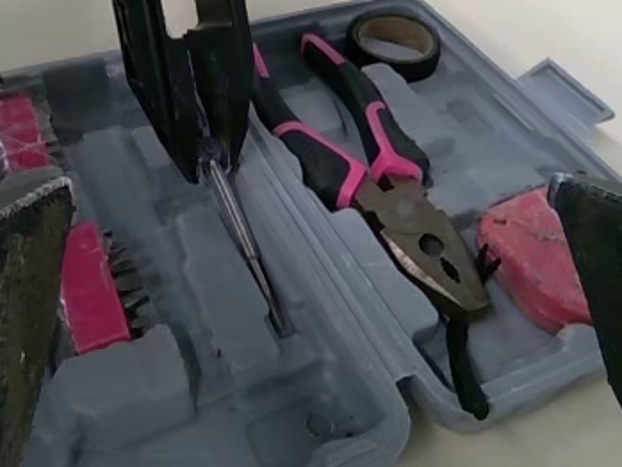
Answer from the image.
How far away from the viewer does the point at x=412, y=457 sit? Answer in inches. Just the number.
8.1
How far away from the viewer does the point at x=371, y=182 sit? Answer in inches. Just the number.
10.1
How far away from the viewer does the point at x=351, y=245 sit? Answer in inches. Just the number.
9.4
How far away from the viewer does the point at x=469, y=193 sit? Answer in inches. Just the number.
10.3
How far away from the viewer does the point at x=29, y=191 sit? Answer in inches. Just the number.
3.3
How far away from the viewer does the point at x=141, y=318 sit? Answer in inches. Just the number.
8.4
